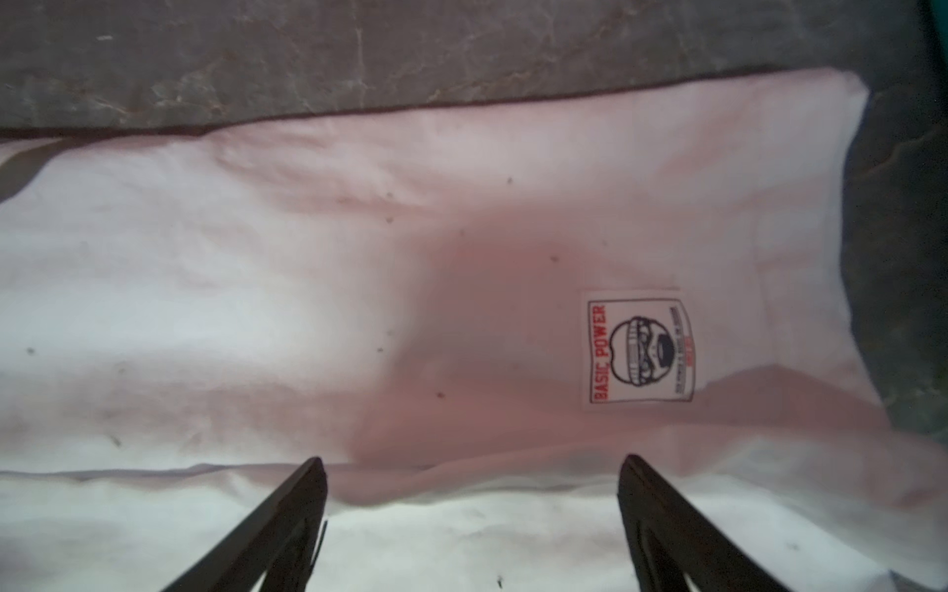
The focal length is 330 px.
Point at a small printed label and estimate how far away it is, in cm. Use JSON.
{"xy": [640, 338], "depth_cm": 12.0}
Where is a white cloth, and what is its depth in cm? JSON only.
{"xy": [274, 292], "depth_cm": 12.0}
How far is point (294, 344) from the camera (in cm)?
12.1
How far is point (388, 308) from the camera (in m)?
0.123
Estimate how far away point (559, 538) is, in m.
0.118
